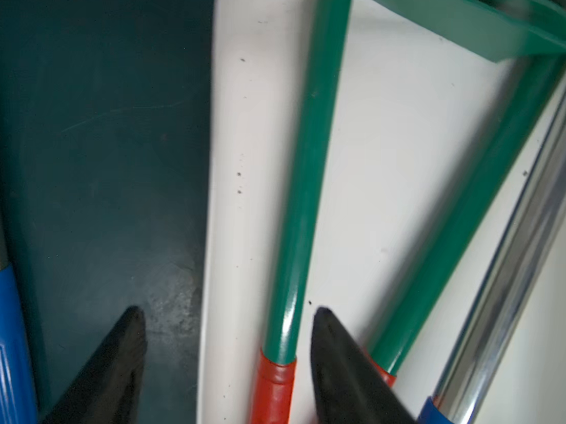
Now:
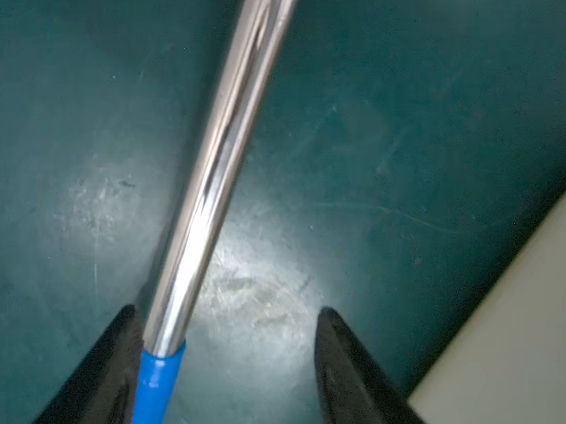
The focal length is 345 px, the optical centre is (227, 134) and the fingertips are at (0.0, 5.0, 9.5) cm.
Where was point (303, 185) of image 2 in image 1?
[48, 121]
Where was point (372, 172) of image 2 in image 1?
[93, 89]
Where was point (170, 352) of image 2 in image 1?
out of view
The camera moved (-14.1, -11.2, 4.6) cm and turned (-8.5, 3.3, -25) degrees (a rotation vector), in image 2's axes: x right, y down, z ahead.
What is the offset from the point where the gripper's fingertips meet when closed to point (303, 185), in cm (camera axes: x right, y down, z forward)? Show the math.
In image 1: (48, 121)
Lens distortion: small
With the camera's turn undone = (48, 121) rotated by (8.5, -3.3, 25) degrees = (51, -15)
Parallax in x = 51 - 303 = -252 px
Pixels from centre = 51 - 227 = -176 px
Depth = (focal length × move right - pixels from centre × move ahead) / parallax = (345 × (-14.1) - (-176) × 4.6) / (-252) = (-4864.5 - (-809.6)) / (-252) = -4054.9 / (-252) = 16.1 cm
Right of the camera ≈ 3.5 cm
Down from the camera ≈ 2.2 cm
Offset = (right, down, depth) - fingertips = (3.5, 2.2, 16.1) - (0.0, 5.0, 9.5) = (3.5, -2.8, 6.6) cm
Is that point where the fingertips would close? no
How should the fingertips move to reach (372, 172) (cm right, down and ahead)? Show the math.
In image 1: (93, 89)
Lens distortion: small
With the camera's turn undone = (93, 89) rotated by (8.5, -3.3, 25) degrees = (109, -26)
Parallax in x = 109 - 372 = -263 px
Pixels from centre = 109 - 227 = -118 px
Depth = (focal length × move right - pixels from centre × move ahead) / parallax = (345 × (-14.1) - (-118) × 4.6) / (-263) = (-4864.5 - (-542.8)) / (-263) = -4321.7 / (-263) = 16.4 cm
Right of the camera = (x - centre x) × depth / focal length = (372 - 227) × 16.4 / 345 = 6.9 cm
Down from the camera = (y - centre y) × depth / focal length = (172 - 134) × 16.4 / 345 = 1.8 cm
Offset = (right, down, depth) - fingertips = (6.9, 1.8, 16.4) - (0.0, 5.0, 9.5) = (6.9, -3.2, 6.9) cm
Is that point where the fingertips would close? no
